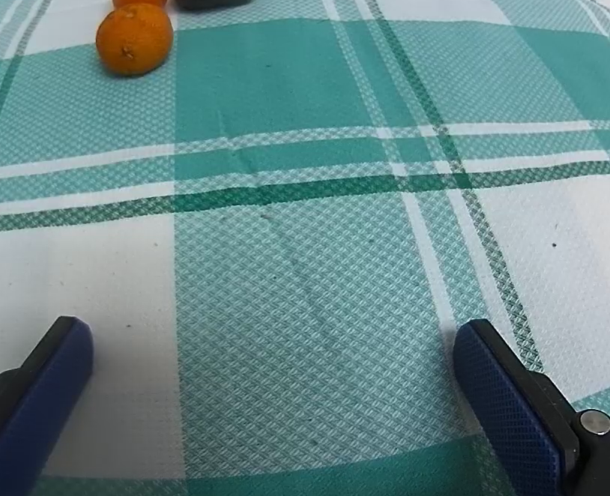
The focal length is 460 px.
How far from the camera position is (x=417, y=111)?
0.163 meters

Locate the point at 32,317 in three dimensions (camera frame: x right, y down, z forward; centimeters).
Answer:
(-7.6, 2.2, 11.4)

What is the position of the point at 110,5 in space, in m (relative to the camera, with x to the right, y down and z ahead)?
(-0.098, -0.121, 0.196)

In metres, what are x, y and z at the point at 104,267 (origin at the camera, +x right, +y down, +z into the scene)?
(-0.057, 0.006, 0.124)

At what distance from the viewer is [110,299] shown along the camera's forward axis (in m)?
0.119

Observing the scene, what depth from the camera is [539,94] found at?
0.578 ft

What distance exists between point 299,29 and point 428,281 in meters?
0.125

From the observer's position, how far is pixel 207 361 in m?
0.112

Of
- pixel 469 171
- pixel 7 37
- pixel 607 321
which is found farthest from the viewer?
pixel 7 37

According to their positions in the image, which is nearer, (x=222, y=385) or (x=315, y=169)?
(x=222, y=385)

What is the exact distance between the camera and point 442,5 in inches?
8.18

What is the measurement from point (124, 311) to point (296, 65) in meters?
0.115

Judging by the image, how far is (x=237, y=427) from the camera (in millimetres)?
104

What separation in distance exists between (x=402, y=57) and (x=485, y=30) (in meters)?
0.059

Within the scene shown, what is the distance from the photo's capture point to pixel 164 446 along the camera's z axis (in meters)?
0.100

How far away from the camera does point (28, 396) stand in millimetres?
76

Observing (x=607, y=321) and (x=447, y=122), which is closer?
(x=607, y=321)

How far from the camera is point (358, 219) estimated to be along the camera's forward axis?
137 millimetres

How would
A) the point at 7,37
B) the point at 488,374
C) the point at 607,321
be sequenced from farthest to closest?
the point at 7,37 > the point at 607,321 > the point at 488,374

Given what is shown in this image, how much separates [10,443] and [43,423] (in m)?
0.015

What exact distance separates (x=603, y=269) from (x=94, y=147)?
17.9cm

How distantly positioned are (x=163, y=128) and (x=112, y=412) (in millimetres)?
96

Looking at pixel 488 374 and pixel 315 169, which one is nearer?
pixel 488 374
